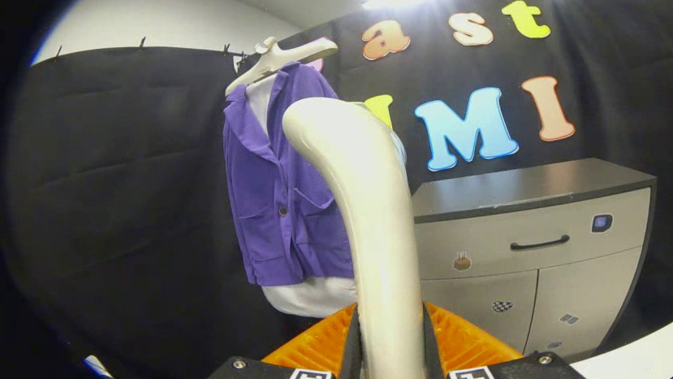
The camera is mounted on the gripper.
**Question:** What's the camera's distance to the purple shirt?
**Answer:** 0.599m

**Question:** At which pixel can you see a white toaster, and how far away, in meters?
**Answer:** not visible

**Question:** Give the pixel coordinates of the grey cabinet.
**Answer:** column 536, row 245

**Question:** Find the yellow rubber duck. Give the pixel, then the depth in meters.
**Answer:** no yellow rubber duck in view

